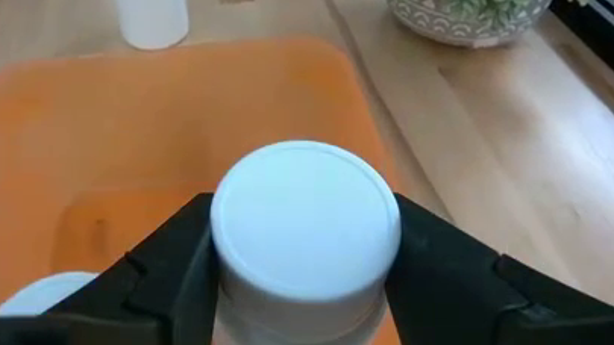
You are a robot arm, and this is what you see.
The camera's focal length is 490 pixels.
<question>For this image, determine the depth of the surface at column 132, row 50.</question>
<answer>About 27.6 cm.</answer>
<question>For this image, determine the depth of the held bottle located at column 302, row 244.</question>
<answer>About 9.1 cm.</answer>
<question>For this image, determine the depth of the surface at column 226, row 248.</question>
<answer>About 8.8 cm.</answer>
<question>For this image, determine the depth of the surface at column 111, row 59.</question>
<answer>About 17.1 cm.</answer>
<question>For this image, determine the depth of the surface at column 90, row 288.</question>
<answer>About 6.3 cm.</answer>
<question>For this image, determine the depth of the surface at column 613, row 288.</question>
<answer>About 21.0 cm.</answer>
